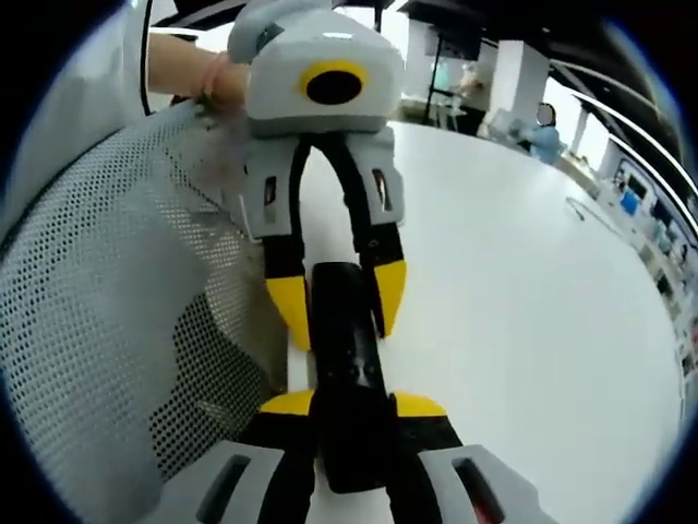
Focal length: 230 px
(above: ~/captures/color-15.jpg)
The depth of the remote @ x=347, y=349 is 0.118 meters.
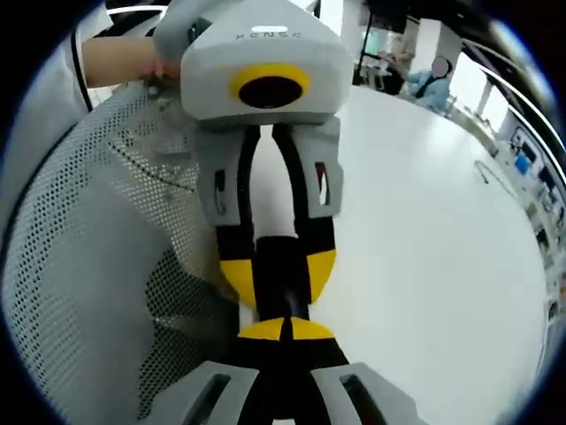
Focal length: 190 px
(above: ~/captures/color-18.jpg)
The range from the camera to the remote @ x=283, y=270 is 0.139 meters.
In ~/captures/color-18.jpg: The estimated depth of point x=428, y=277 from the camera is 0.155 meters.
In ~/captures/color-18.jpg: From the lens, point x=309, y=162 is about 0.101 meters away.
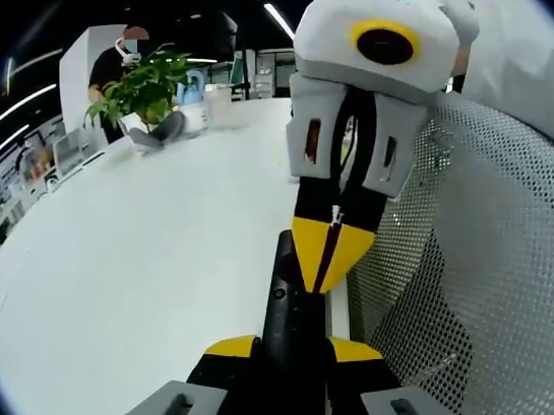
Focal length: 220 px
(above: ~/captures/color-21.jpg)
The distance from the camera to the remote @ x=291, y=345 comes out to 0.091 meters.
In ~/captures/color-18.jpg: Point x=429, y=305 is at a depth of 0.138 meters.
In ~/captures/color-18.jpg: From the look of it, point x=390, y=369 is 0.110 meters from the camera.
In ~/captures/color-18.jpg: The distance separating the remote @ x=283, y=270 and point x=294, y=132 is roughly 0.096 meters.
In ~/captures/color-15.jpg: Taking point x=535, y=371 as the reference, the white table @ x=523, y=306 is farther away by 0.040 meters.
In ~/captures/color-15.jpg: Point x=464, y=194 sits 0.290 meters from the camera.
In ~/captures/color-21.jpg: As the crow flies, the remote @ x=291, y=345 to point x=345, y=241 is 0.062 meters.
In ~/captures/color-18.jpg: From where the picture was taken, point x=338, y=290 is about 0.151 meters away.
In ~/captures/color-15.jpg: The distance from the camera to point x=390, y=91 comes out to 0.074 meters.
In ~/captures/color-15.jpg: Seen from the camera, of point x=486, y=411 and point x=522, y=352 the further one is point x=522, y=352.
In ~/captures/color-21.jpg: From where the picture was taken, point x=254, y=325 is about 0.130 meters away.
